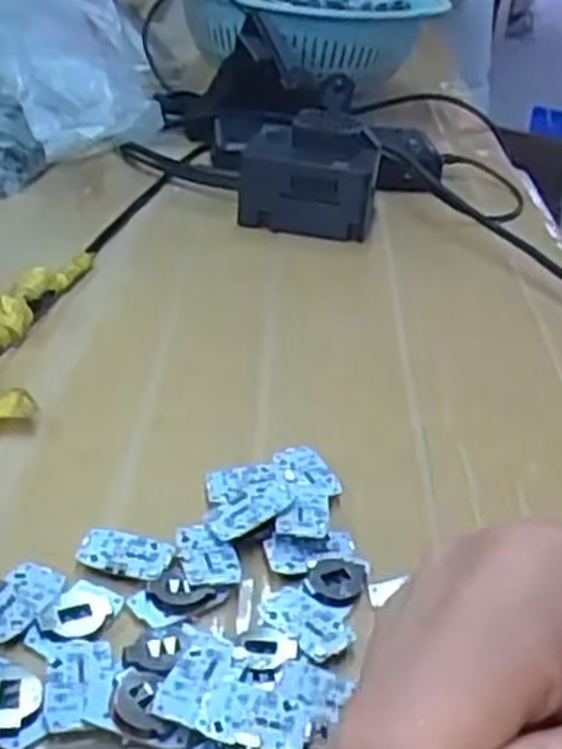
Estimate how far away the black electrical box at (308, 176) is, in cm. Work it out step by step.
Endpoints: (239, 174), (378, 174)
Real size ≈ 8.3 cm
Apparent size = 378 - 239 = 139 px
Focal length ≈ 930 px
Distance = focal length × real size / apparent size = 930 × 8.3 / 139 = 55.5 cm
